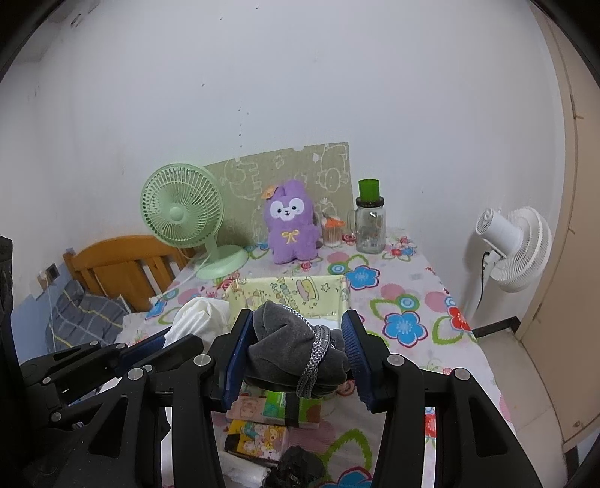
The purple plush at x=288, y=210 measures 12.5 centimeters across.
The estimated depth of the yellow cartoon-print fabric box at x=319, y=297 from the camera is 38.3 centimeters.
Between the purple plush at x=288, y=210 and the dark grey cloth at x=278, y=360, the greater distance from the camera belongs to the purple plush.
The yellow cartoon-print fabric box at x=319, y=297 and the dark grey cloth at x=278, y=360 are 29.5 centimeters apart.
